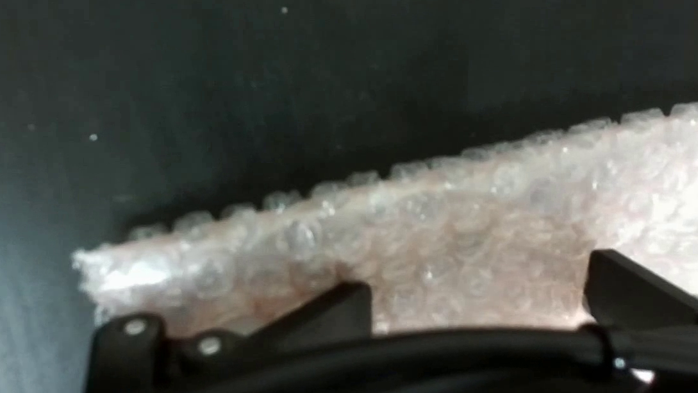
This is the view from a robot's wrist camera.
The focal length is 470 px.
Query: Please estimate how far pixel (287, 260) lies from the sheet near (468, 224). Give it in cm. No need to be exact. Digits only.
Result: 5
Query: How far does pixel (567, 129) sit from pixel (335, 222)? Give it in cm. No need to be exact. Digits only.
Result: 8
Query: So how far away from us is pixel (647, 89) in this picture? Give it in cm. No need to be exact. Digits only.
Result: 16
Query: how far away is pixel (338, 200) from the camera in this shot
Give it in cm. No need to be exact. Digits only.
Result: 13
